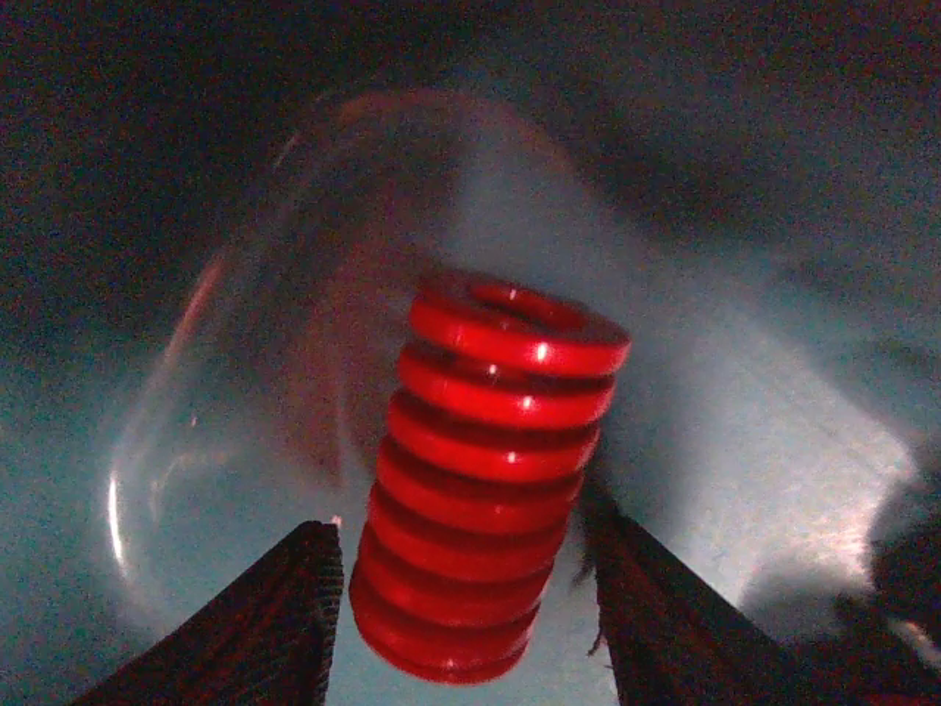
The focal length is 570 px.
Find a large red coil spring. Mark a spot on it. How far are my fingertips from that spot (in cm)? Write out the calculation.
Where the fingertips would meet: at (471, 547), depth ≈ 9.6 cm
Large red coil spring: at (507, 371), depth ≈ 7.7 cm
Ahead = object depth − fingertip depth = 7.7 − 9.6 = -1.9 cm
Right of the fingertips ≈ 0.5 cm
Down from the fingertips ≈ -3.0 cm
Total distance = √(ahead² + right² + down²) = √((-1.9)² + 0.5² + (-3.0)²) = 3.6 cm
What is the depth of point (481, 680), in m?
0.084
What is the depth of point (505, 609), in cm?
8.1
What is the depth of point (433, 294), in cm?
8.4
